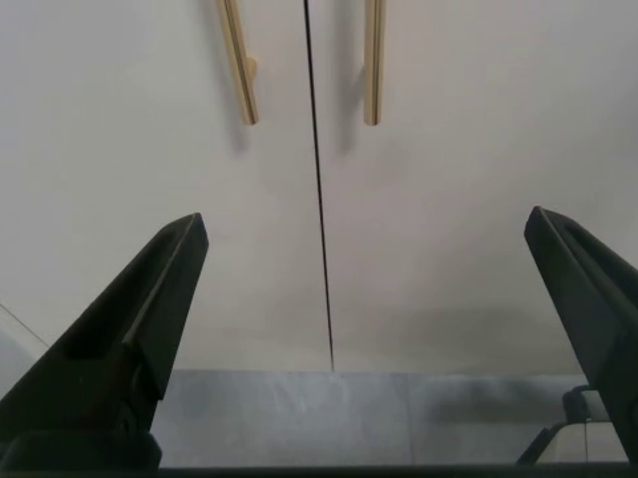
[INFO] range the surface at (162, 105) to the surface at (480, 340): 19.5 inches
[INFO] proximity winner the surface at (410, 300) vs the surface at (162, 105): the surface at (162, 105)
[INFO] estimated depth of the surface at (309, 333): 23.5 inches
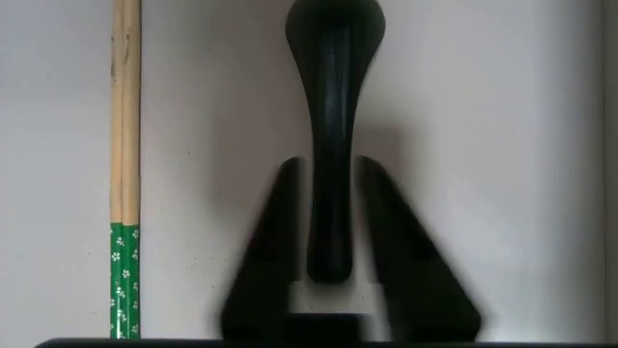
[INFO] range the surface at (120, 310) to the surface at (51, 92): 4.8 inches
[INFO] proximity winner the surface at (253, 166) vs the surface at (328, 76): the surface at (328, 76)
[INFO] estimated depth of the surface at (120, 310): 6.4 inches
